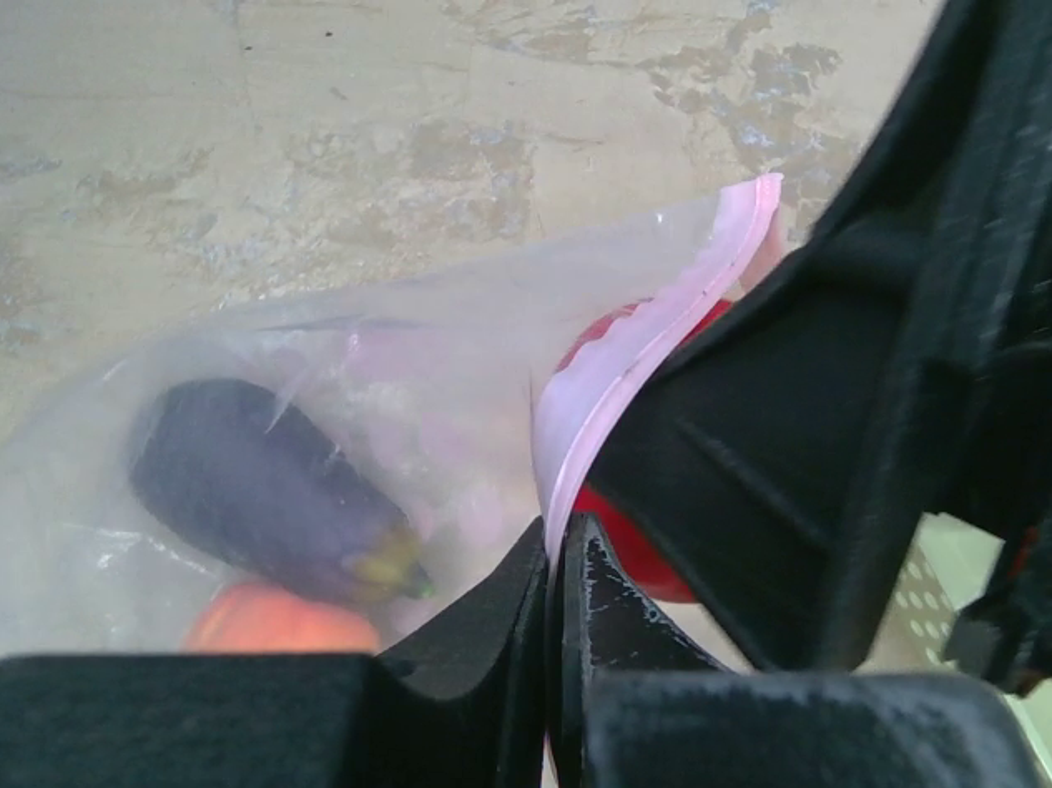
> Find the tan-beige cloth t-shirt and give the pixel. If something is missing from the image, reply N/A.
N/A
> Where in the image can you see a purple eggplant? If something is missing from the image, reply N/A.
(x=261, y=486)
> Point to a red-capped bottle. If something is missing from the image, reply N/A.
N/A
